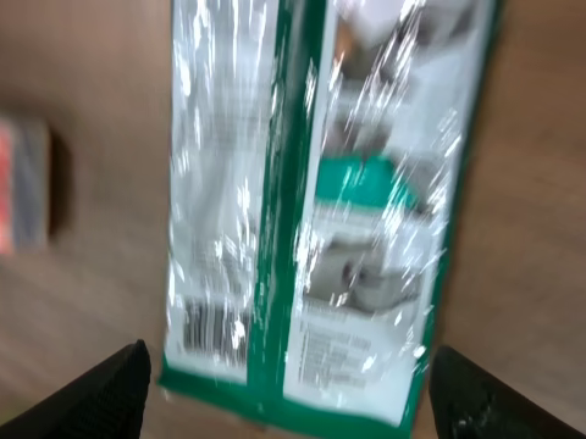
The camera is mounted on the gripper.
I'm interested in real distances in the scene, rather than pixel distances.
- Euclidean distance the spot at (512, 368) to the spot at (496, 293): 3.7 cm
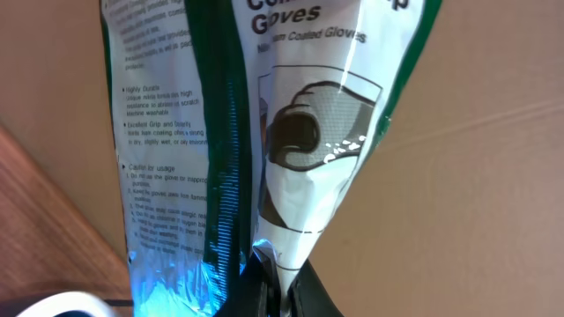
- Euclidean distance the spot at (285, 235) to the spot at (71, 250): 23.4 cm
